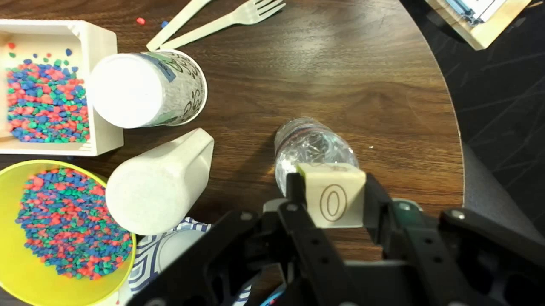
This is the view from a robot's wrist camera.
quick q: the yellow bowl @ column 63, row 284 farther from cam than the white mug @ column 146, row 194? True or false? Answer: True
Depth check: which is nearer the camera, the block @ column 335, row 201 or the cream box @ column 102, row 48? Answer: The block
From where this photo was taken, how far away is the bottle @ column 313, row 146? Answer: 22.5 cm
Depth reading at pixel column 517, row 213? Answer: 122.1 cm
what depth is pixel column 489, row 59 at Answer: 135.4 cm
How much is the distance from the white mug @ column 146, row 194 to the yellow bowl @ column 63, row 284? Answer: 20.4 cm
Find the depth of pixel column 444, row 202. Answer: 40.2 cm
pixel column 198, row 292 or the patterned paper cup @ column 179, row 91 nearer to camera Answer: Pixel column 198, row 292
